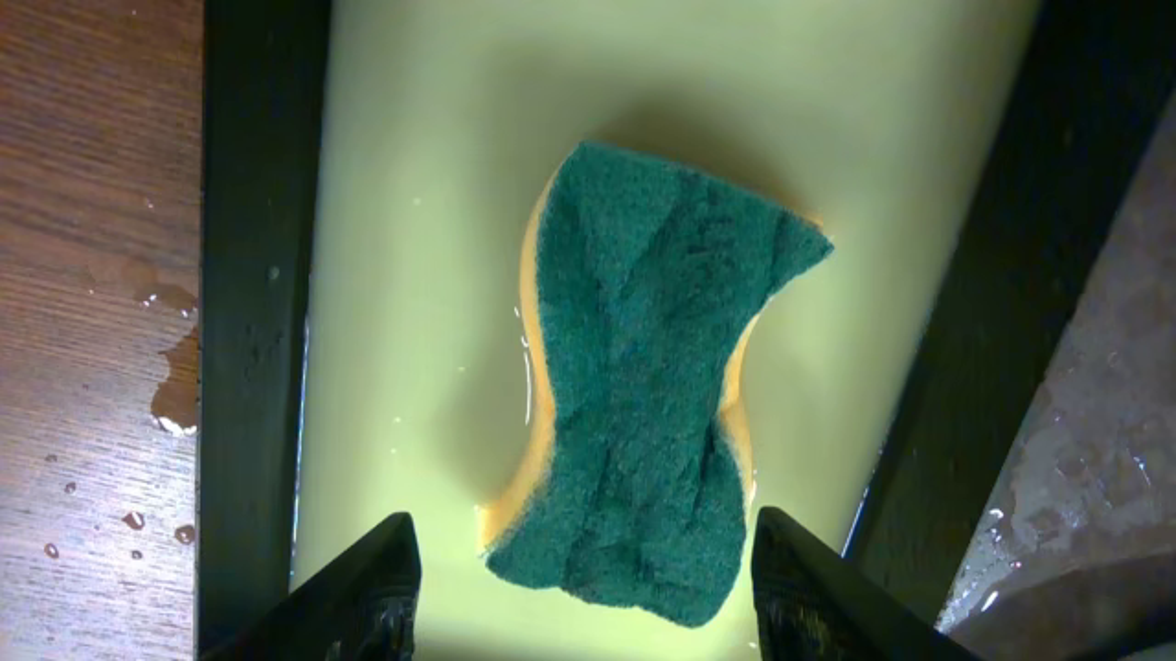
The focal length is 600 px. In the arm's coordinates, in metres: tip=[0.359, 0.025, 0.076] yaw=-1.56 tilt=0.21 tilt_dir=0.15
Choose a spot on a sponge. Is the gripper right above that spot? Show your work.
Sponge: at (664, 254)
Where the gripper would land: (592, 421)
Error right in the image: about 0.015 m
Error up in the image: about 0.040 m
Image right, in the arm's axes = (cos(yaw), sin(yaw)) = (cos(-1.56), sin(-1.56)) = (0.011, -1.000)
Image up, in the arm's axes = (-sin(yaw), cos(yaw)) = (1.000, 0.011)
Move = error right * image right + error up * image up = 0.015 * (0.011, -1.000) + 0.040 * (1.000, 0.011) = (0.040, -0.015) m
New position = tip + move = (0.359, 0.025) + (0.040, -0.015) = (0.399, 0.010) m
Distance to move = sqrt(0.040^2 + (-0.015)^2) = 0.043 m
Lined up (within 0.02 m)? 0.043 >= 0.02, so no
